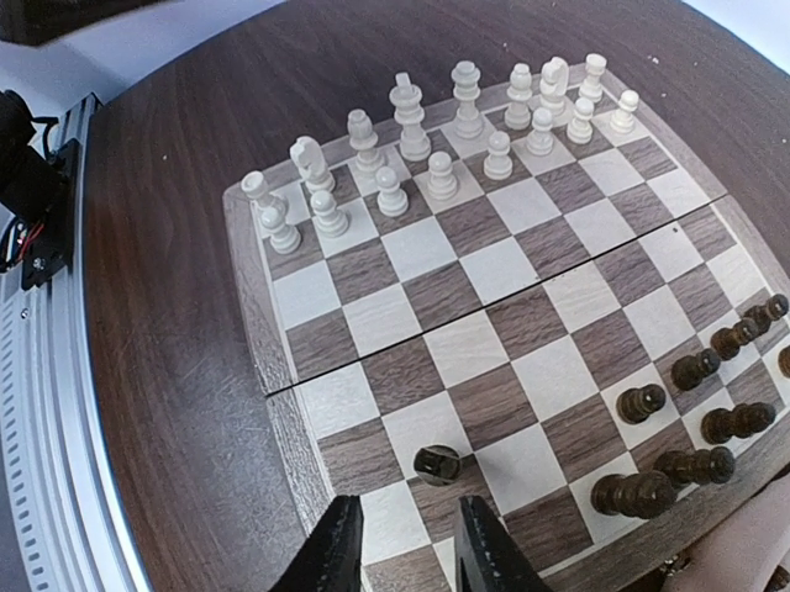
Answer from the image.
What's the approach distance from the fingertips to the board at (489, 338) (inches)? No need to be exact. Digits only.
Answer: 4
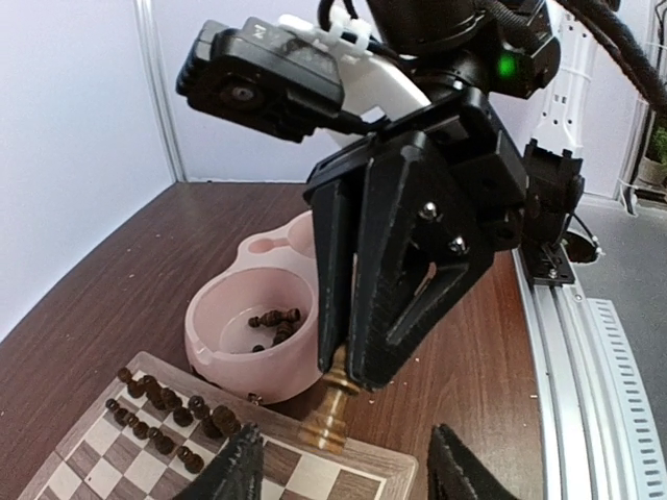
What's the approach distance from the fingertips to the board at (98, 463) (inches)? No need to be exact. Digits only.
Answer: 2
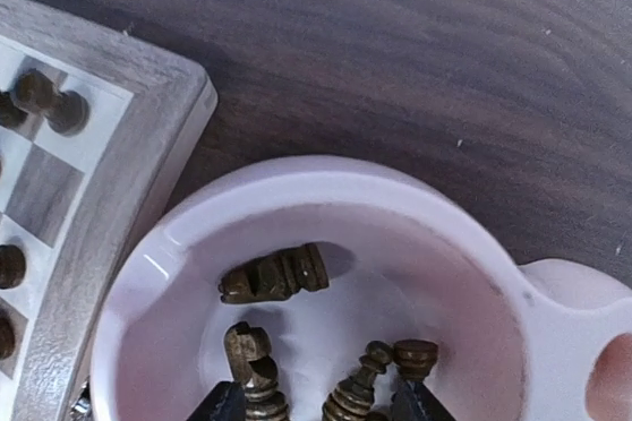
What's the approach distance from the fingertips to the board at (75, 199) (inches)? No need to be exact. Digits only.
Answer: 2
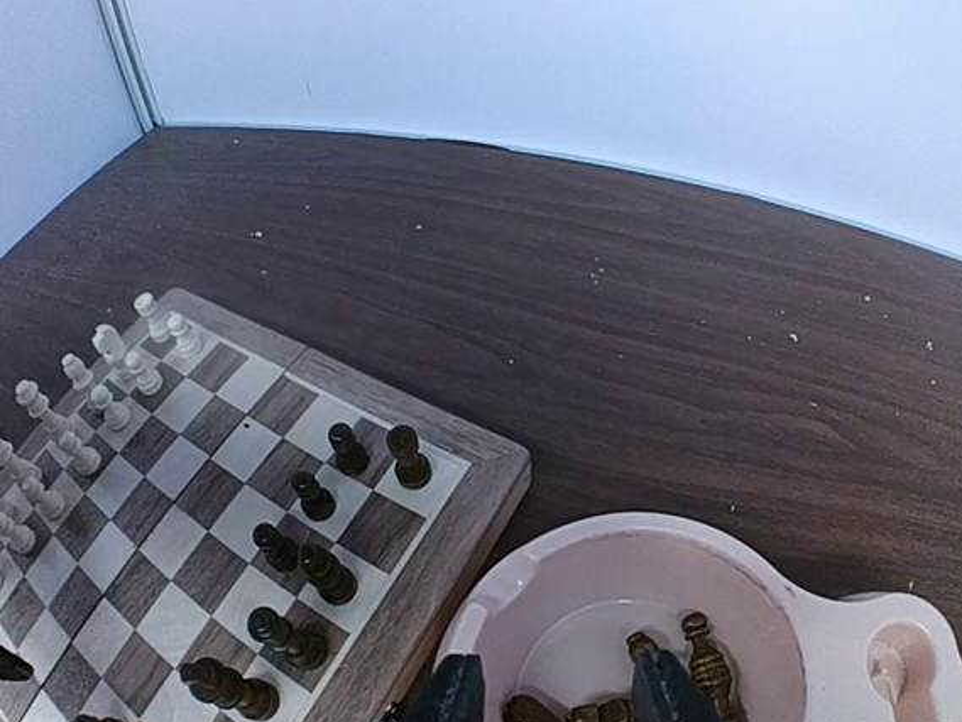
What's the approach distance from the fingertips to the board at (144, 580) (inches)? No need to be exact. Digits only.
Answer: 4
